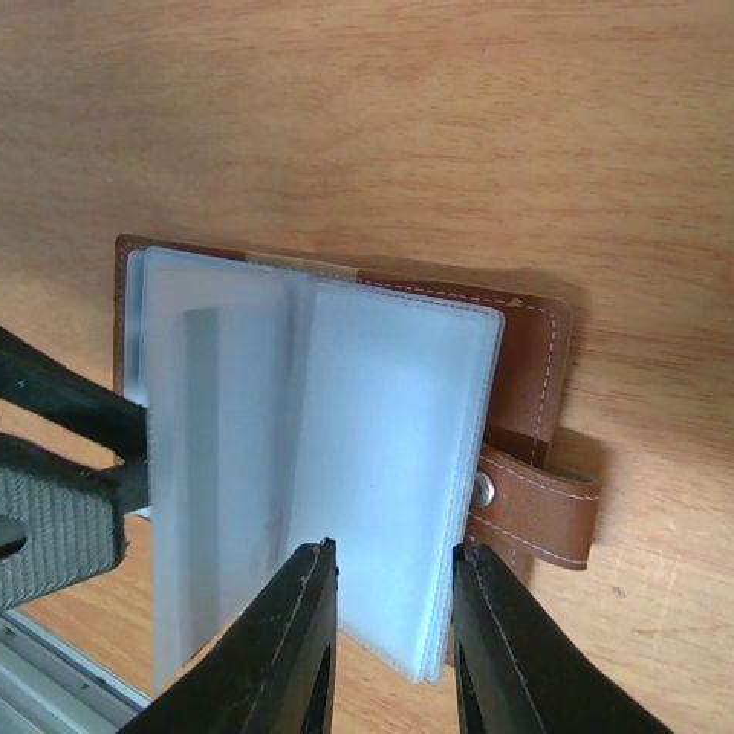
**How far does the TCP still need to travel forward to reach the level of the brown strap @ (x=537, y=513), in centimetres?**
Approximately 3.8 centimetres

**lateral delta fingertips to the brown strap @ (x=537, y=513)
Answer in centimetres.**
3.3 centimetres to the right

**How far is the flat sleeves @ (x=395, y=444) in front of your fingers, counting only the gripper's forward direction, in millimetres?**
Approximately 55 millimetres

